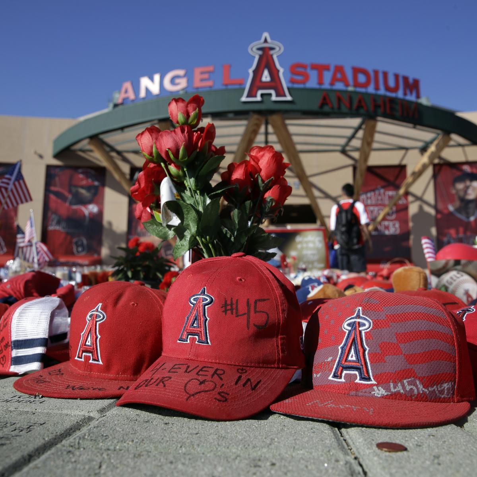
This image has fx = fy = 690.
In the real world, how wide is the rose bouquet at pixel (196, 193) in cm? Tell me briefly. Best guess: 22.2 centimetres.
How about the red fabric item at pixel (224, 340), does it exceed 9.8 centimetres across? Yes
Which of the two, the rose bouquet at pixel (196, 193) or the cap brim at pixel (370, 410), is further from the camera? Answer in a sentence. That's the rose bouquet.
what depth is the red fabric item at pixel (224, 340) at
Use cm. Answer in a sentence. The camera is 74.0 centimetres from the red fabric item at pixel (224, 340).
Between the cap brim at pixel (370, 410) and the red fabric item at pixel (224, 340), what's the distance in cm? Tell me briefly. Just about 16.8 centimetres.
